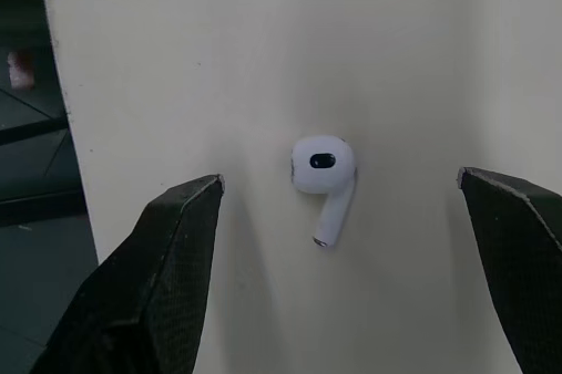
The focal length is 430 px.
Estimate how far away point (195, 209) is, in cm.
8.2
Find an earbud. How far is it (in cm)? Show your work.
Pixel: (323, 157)
Endpoints: (323, 136), (323, 246)
Apparent size = 246 - 136 = 110 px
True size ≈ 3.2 cm
Depth = focal length · true size / apparent size = 430 · 3.2 / 110 = 12.5 cm
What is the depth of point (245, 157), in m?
0.12
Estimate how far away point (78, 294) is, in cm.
6.1
